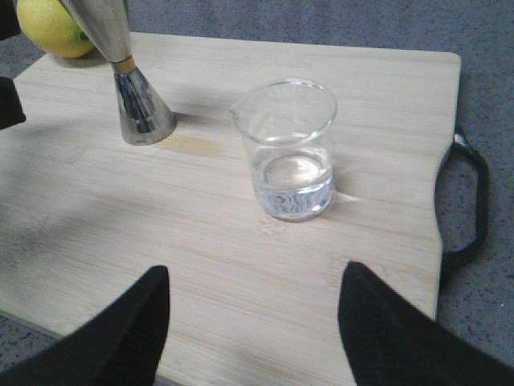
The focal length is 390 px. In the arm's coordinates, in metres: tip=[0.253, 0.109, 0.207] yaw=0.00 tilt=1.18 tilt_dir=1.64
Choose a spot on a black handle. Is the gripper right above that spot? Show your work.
Black handle: at (454, 259)
Spot straight below the gripper: (291, 374)
Gap right in the image ≈ 0.082 m
Gap up in the image ≈ 0.049 m
Image right, in the arm's axes = (cos(yaw), sin(yaw)) = (cos(0.00), sin(0.00)) = (1.000, 0.000)
Image up, in the arm's axes = (-sin(yaw), cos(yaw)) = (0.000, 1.000)
Move = gap right · image right + gap up · image up = 0.082 · (1.000, 0.000) + 0.049 · (0.000, 1.000) = (0.082, 0.049) m
Target = tip + move = (0.253, 0.109) + (0.082, 0.049) = (0.335, 0.158) m
Distance to move = √(0.082² + 0.049²) = 0.096 m
Lined up (within 0.02 m)? 0.096 ≥ 0.02, so no
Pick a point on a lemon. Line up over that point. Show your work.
Lemon: at (46, 23)
Spot straight below the gripper: (291, 374)
Gap right in the image ≈ -0.172 m
Gap up in the image ≈ 0.271 m
Image right, in the arm's axes = (cos(yaw), sin(yaw)) = (cos(0.00), sin(0.00)) = (1.000, 0.000)
Image up, in the arm's axes = (-sin(yaw), cos(yaw)) = (0.000, 1.000)
Move = gap right · image right + gap up · image up = -0.172 · (1.000, 0.000) + 0.271 · (0.000, 1.000) = (-0.172, 0.271) m
Target = tip + move = (0.253, 0.109) + (-0.172, 0.271) = (0.081, 0.380) m
Distance to move = √((-0.172)² + 0.271²) = 0.321 m
Lined up before moving (within 0.02 m)? 0.321 ≥ 0.02, so no
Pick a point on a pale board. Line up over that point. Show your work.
Pale board: at (97, 208)
Spot straight below the gripper: (291, 374)
Gap right in the image ≈ -0.108 m
Gap up in the image ≈ 0.104 m
Image right, in the arm's axes = (cos(yaw), sin(yaw)) = (cos(0.00), sin(0.00)) = (1.000, 0.000)
Image up, in the arm's axes = (-sin(yaw), cos(yaw)) = (0.000, 1.000)
Move = gap right · image right + gap up · image up = -0.108 · (1.000, 0.000) + 0.104 · (0.000, 1.000) = (-0.108, 0.104) m
Target = tip + move = (0.253, 0.109) + (-0.108, 0.104) = (0.145, 0.213) m
Distance to move = √((-0.108)² + 0.104²) = 0.150 m
Lined up before moving (within 0.02 m)? 0.150 ≥ 0.02, so no
